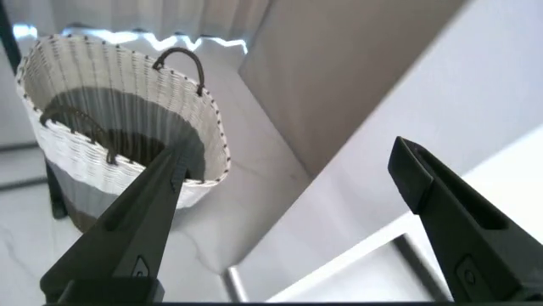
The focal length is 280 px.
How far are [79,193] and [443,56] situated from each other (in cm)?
73.9

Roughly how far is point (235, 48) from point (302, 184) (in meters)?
0.955

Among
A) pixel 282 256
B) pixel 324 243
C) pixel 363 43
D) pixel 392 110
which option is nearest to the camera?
pixel 392 110

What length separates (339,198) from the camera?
43.4cm

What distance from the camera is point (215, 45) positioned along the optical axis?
1619mm

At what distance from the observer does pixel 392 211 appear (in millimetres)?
370

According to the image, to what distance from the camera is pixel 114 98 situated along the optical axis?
2.656 feet

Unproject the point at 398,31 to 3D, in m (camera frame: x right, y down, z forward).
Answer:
(0.437, -0.412, 0.915)

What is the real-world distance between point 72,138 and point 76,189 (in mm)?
180

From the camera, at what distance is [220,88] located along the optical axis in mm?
1438

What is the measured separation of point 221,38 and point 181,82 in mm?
1116

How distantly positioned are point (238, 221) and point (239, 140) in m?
0.408

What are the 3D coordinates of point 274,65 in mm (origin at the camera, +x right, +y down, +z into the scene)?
(28, -450, 1398)

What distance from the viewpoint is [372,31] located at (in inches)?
38.83

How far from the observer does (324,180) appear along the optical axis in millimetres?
445

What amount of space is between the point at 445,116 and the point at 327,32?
37.86 inches

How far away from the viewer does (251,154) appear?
125.5 cm

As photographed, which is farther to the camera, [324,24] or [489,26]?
[324,24]

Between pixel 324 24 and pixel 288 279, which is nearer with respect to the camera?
pixel 288 279

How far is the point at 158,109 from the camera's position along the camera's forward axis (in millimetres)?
821

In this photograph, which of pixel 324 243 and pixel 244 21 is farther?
pixel 244 21

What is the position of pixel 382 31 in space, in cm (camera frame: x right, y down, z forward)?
(40.0, -43.1, 95.9)

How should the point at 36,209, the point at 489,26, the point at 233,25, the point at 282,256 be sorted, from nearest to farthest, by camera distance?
the point at 489,26, the point at 282,256, the point at 36,209, the point at 233,25
